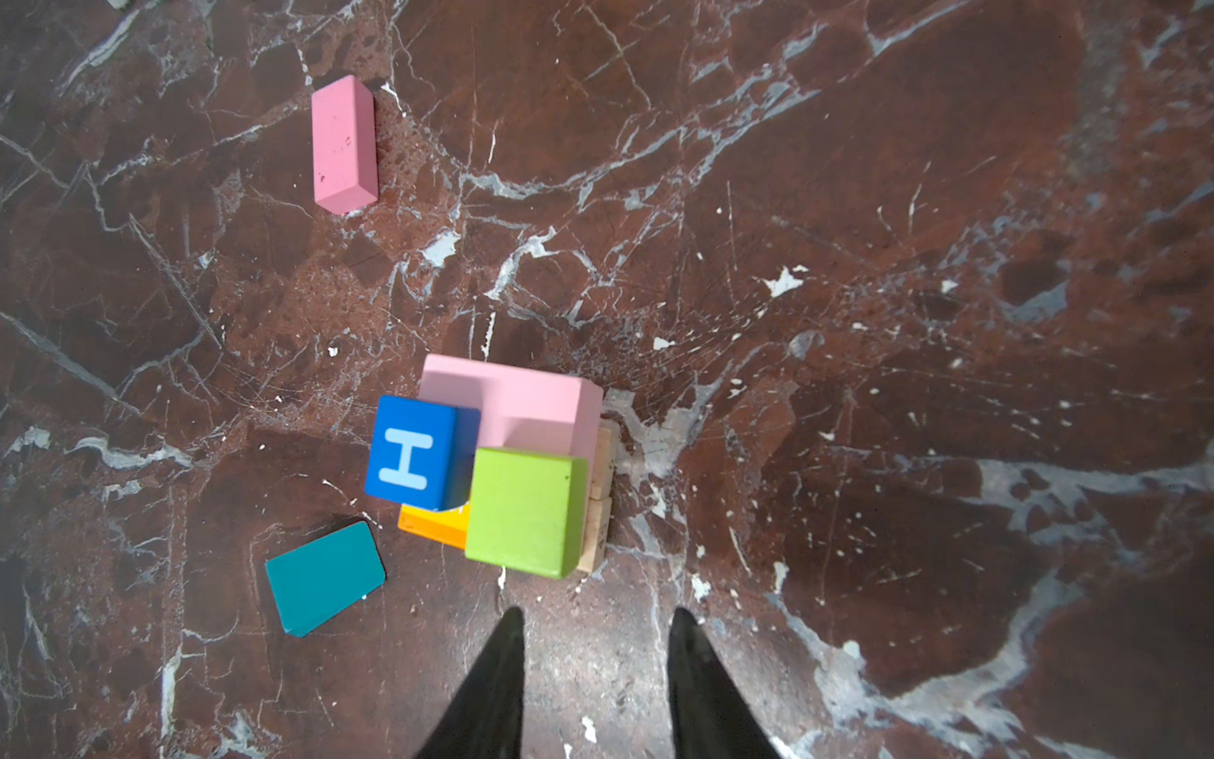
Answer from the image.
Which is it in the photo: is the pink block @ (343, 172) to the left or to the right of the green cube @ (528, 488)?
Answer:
Left.
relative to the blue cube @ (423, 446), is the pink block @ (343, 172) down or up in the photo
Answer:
Up.
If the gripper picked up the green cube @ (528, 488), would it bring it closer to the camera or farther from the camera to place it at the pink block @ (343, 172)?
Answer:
Farther.
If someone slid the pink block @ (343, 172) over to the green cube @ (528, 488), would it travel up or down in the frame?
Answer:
Down.
